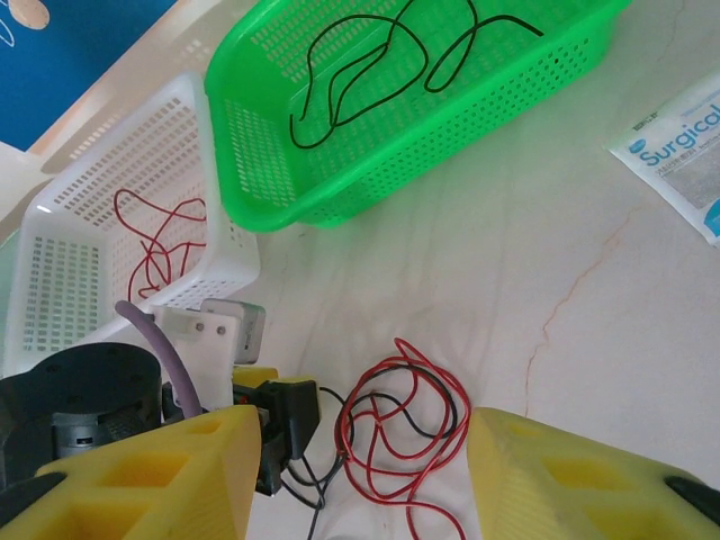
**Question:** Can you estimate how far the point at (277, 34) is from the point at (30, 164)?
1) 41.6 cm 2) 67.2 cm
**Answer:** 1

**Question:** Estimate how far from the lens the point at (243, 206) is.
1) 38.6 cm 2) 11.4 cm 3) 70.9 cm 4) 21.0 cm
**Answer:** 1

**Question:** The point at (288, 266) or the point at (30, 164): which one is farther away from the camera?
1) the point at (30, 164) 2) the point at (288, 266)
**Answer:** 1

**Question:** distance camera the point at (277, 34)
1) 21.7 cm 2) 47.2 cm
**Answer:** 2

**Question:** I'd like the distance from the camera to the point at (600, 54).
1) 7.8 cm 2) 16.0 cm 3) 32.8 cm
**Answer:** 3

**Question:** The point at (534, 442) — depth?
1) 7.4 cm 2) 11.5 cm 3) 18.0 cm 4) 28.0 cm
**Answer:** 1

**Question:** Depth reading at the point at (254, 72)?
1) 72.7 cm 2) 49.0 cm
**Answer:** 2

